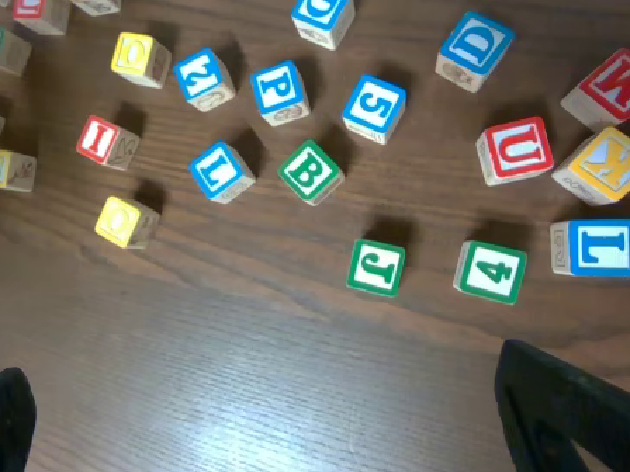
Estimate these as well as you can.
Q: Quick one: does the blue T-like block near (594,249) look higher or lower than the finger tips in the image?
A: Higher.
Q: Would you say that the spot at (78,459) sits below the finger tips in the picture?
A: Yes.
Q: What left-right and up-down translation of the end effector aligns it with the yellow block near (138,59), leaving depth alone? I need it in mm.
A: Left 83 millimetres, up 43 millimetres.
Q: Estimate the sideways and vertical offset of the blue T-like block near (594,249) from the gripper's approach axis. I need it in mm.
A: Right 184 millimetres, down 41 millimetres.
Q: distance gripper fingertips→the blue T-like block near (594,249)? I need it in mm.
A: 237 millimetres.
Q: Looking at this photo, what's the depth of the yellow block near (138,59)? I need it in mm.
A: 334 millimetres.
